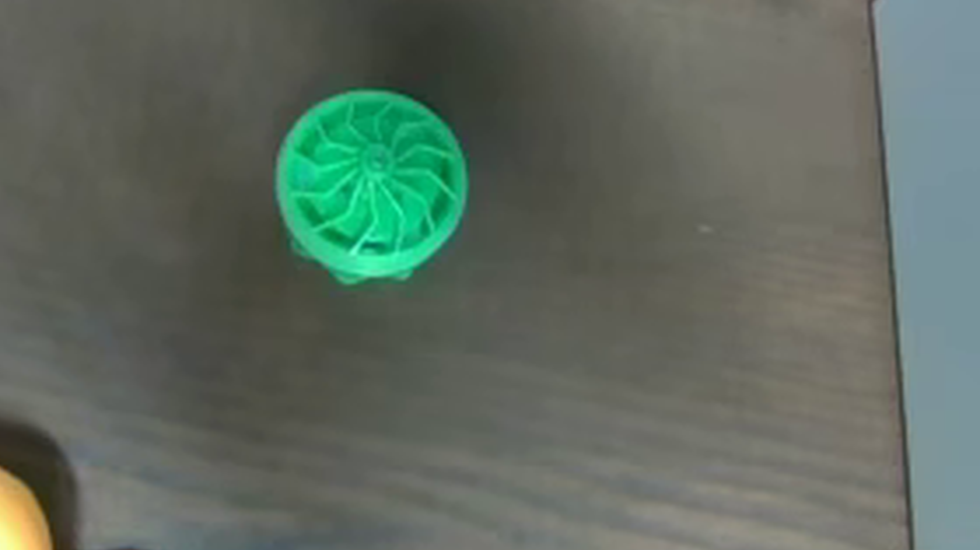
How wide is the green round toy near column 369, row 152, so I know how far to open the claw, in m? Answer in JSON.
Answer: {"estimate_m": 0.050}
